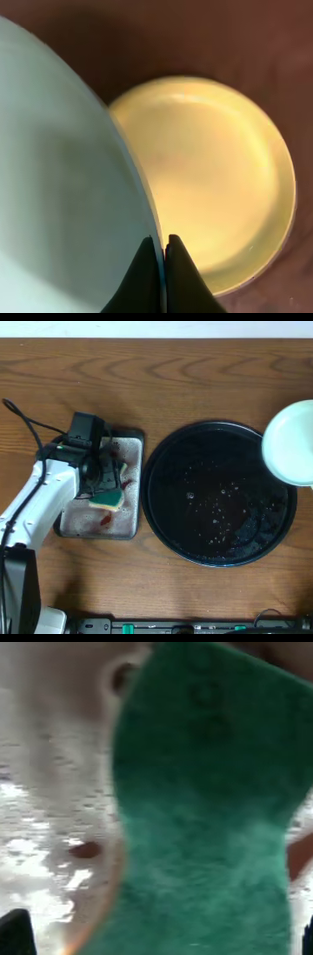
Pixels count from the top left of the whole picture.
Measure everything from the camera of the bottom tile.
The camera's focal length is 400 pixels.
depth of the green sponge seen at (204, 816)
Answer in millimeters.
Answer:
I'd estimate 115 mm.
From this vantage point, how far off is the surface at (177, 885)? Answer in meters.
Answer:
0.122 m, roughly.
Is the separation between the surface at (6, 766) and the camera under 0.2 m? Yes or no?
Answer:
Yes.
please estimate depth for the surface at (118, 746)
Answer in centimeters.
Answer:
Estimated at 11.4 cm.
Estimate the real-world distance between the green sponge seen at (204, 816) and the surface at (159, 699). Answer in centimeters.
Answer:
3.5 cm
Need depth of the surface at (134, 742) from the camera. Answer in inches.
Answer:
Its depth is about 4.4 in.
